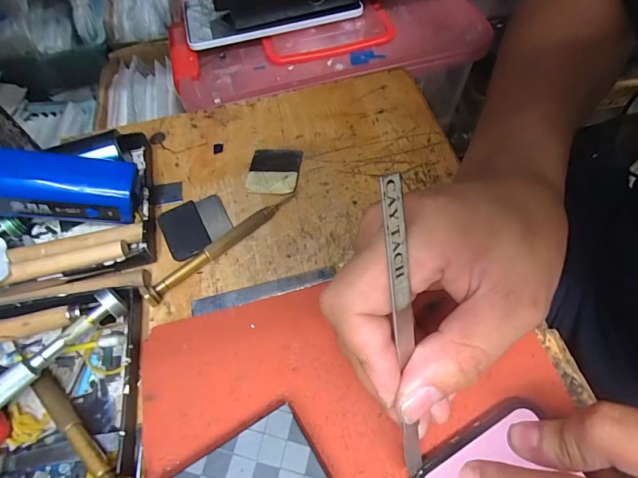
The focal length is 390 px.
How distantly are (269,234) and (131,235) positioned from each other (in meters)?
0.08

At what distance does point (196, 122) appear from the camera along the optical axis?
0.30 meters

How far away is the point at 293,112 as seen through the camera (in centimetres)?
29.9

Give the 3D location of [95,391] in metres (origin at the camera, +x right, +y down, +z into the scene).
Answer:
(-0.116, 0.079, 0.200)

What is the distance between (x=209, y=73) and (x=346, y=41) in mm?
143

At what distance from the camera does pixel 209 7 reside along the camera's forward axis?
1.234ft

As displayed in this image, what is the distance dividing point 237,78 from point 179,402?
0.31 meters

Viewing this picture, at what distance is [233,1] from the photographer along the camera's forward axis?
369mm

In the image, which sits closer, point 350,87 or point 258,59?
point 350,87

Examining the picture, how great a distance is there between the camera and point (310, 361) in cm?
20.3

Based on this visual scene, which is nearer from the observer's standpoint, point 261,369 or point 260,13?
point 261,369

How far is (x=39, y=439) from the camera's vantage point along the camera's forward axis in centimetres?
18.7

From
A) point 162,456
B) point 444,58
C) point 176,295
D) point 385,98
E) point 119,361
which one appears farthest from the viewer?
point 444,58

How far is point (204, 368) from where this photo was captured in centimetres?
20.3

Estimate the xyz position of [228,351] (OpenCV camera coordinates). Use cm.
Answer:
(-4.9, 6.1, 20.6)

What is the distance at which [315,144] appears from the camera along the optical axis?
28.4cm

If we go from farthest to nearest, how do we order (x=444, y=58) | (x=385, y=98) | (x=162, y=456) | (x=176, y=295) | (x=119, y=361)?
(x=444, y=58) → (x=385, y=98) → (x=176, y=295) → (x=119, y=361) → (x=162, y=456)

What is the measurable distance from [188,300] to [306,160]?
0.406ft

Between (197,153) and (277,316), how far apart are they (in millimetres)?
143

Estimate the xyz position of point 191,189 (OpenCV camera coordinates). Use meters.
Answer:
(-0.089, -0.034, 0.269)

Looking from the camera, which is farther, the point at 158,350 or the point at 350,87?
the point at 350,87

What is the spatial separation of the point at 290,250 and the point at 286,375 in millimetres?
76

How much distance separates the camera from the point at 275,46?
388 millimetres
